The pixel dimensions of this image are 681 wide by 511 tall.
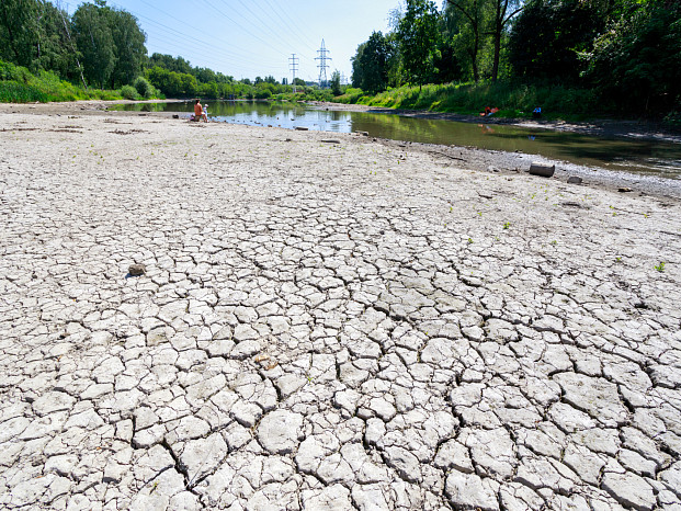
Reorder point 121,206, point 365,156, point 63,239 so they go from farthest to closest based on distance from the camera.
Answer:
point 365,156, point 121,206, point 63,239

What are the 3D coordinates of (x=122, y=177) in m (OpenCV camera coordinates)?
(-5.37, -1.93, 8.48)

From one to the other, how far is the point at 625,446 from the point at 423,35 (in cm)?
5146

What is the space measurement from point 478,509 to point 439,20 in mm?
57568

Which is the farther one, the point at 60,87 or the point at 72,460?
the point at 60,87

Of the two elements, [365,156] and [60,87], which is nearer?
[365,156]

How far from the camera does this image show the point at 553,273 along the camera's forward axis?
4.62 meters

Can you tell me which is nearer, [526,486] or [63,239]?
[526,486]

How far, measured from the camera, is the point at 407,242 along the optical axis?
17.7 ft

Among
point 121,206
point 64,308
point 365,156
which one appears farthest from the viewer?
point 365,156

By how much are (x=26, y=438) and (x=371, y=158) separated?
35.9 feet

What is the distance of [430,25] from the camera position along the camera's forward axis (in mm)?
43231

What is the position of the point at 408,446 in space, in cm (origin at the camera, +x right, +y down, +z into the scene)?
(48, 134, 243)

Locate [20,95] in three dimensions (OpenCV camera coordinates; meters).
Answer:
(-30.88, -15.39, 33.21)

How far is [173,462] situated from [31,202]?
268 inches

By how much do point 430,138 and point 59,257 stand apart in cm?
1803

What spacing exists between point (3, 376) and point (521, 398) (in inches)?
168

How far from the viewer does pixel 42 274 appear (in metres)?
4.30

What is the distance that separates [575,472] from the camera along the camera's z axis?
2285 millimetres

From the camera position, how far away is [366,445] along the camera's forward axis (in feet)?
7.97

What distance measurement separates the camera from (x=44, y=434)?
7.89ft

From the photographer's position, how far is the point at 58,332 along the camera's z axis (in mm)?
3368

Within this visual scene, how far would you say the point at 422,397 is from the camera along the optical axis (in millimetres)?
2822
